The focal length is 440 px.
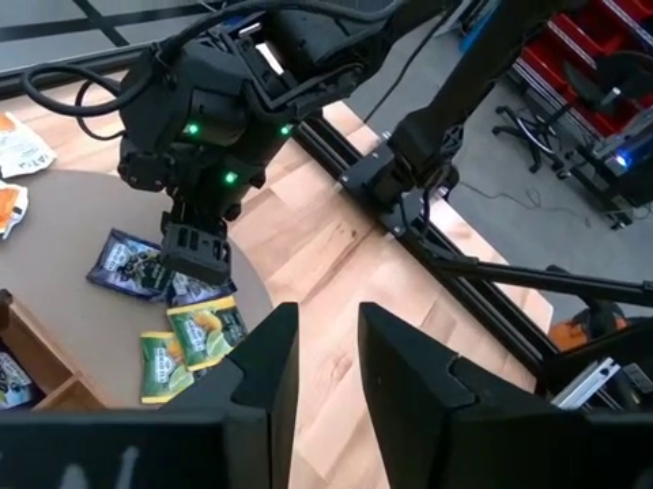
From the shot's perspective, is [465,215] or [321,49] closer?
[321,49]

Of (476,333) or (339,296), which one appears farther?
(476,333)

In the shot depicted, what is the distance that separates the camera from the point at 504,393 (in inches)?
2.53

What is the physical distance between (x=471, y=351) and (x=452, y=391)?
2.010ft

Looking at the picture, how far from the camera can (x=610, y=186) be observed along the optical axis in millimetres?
3616

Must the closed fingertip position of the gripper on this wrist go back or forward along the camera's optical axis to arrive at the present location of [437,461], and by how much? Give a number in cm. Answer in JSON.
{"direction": "back", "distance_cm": 4.6}

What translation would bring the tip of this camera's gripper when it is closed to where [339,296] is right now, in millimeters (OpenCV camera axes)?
(14, 46, 448)

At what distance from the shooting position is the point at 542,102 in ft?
12.450

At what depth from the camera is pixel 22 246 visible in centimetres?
38.1

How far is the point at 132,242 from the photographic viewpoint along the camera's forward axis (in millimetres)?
436

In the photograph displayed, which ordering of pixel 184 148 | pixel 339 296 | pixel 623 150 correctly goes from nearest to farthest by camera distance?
pixel 184 148
pixel 339 296
pixel 623 150

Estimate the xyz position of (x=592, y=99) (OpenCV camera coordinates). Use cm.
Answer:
(190.1, -104.2, 331.4)

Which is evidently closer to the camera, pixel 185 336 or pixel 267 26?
pixel 267 26

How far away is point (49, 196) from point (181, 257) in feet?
0.668

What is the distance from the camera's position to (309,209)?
616 millimetres

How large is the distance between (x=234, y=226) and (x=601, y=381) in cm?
52.0

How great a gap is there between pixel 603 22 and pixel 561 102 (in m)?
0.602

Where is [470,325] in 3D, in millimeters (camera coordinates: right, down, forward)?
(209, 119, 665)

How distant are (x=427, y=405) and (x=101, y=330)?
0.386 m

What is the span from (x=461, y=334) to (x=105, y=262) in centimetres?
48.2

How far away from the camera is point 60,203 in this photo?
42.2 cm

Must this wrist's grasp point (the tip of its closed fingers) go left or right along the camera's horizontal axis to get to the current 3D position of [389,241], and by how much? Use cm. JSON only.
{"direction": "right", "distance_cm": 9.2}

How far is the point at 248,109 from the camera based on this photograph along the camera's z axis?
11.68 inches

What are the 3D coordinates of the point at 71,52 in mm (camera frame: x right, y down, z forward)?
(-1019, -770, 1674)

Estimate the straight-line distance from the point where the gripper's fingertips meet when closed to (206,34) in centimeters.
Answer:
24.9

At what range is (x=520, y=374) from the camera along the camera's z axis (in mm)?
664

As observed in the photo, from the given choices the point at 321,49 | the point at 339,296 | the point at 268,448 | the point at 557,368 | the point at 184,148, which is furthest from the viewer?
the point at 557,368
